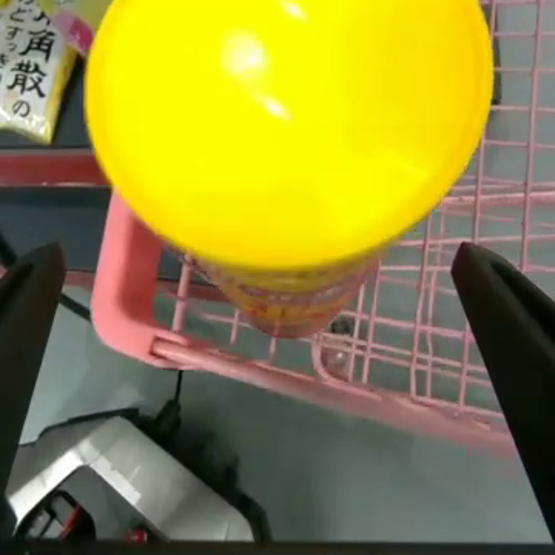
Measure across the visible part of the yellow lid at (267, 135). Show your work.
True size ≈ 6.6 cm
Endpoints: (90, 135), (480, 135)
Apparent size = 480 − 90 = 390 px
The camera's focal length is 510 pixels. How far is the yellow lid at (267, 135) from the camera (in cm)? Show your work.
Distance from the camera = focal length × true size / apparent size = 510 × 6.6 / 390 = 8.6 cm
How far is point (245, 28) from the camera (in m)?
0.082
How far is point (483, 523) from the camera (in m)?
0.758
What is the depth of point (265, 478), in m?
0.879
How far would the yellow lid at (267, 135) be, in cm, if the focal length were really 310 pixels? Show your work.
Distance from the camera = focal length × true size / apparent size = 310 × 6.6 / 390 = 5.2 cm
